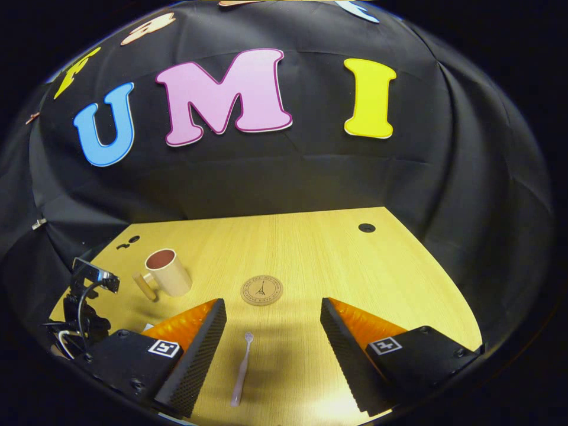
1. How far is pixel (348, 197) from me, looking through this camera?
~0.653 m
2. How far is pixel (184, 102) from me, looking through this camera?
~0.386 m
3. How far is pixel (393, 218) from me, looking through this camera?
~0.587 m
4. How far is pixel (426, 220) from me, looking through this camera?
~0.631 m
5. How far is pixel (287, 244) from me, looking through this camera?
~0.496 m
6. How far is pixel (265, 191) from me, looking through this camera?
~0.619 m
